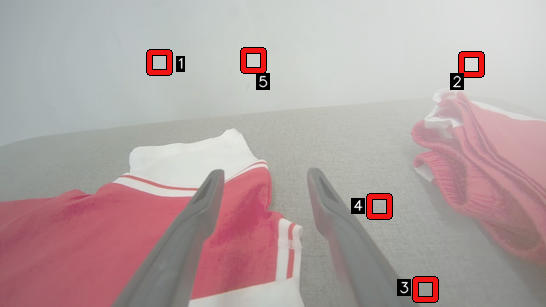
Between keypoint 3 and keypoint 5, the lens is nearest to keypoint 3.
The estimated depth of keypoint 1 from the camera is 471 mm.
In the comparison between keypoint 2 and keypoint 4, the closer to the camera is keypoint 4.
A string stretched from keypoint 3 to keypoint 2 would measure 460 mm.
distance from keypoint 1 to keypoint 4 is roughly 523 mm
